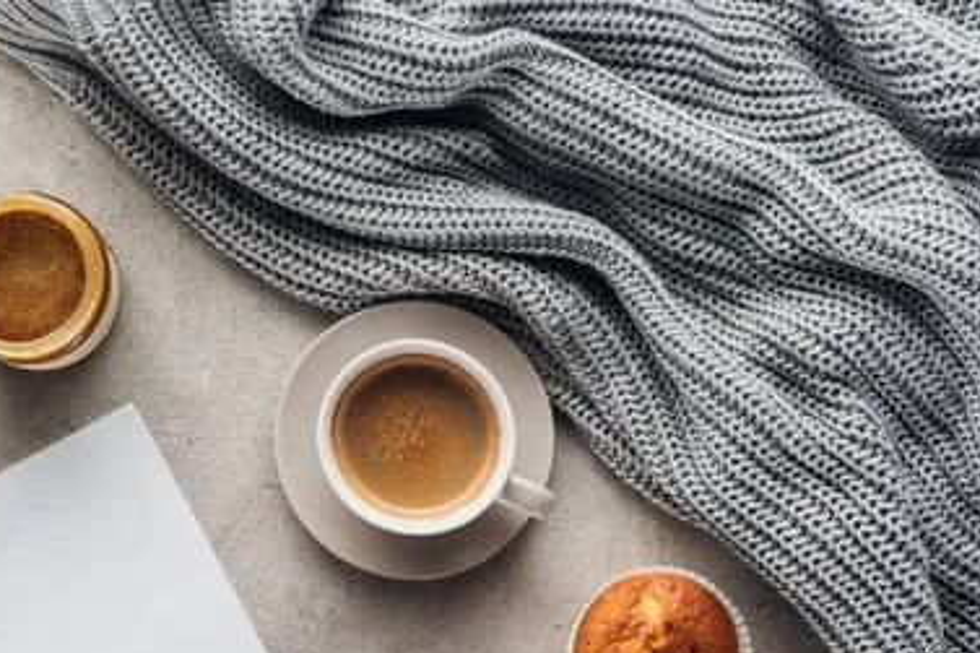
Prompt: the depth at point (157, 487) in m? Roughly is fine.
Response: 0.97 m

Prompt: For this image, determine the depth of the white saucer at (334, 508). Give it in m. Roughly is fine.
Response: 0.96 m

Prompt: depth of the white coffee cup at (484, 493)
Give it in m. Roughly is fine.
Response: 0.92 m

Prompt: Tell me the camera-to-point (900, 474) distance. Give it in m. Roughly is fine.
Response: 0.93 m

